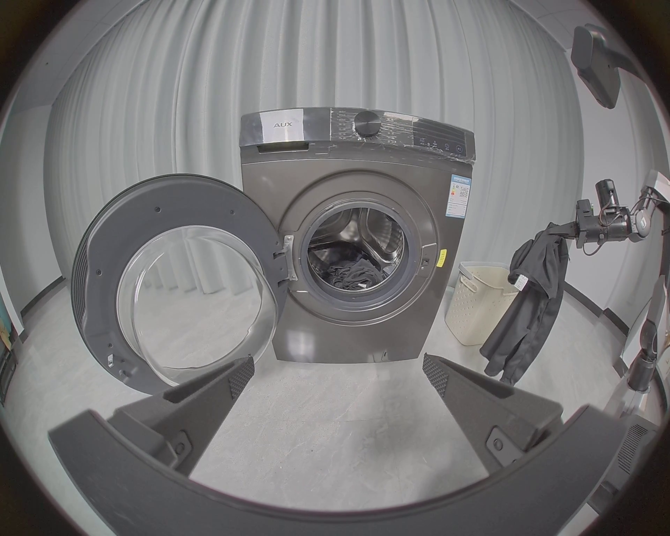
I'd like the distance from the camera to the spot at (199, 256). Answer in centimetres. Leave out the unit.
96.3
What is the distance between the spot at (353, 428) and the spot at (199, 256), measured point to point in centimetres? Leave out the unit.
118.4
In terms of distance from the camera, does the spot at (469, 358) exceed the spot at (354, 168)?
yes
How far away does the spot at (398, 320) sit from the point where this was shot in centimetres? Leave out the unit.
57.2
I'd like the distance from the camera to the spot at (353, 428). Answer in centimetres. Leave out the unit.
45.3
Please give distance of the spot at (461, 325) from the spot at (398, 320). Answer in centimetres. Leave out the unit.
44.3
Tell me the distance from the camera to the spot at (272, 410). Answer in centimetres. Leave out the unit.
49.3
